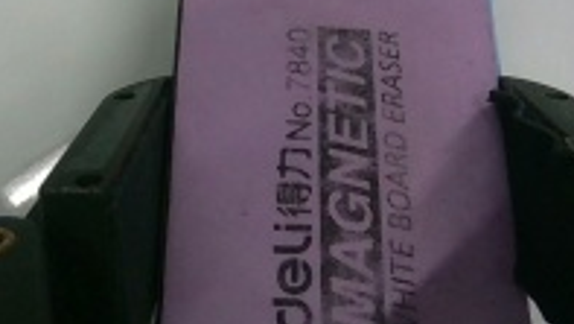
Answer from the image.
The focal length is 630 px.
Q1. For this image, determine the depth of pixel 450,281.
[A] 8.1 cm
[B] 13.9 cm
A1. [A] 8.1 cm

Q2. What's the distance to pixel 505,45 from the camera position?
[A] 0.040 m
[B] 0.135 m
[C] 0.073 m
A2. [B] 0.135 m

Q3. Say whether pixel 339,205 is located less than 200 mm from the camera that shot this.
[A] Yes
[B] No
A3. [A] Yes

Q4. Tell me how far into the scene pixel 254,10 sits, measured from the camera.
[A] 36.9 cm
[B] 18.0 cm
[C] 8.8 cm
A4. [C] 8.8 cm

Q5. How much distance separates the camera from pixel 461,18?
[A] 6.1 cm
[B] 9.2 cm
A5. [B] 9.2 cm

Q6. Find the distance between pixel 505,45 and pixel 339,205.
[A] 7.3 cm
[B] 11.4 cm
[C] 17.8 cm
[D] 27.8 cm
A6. [A] 7.3 cm

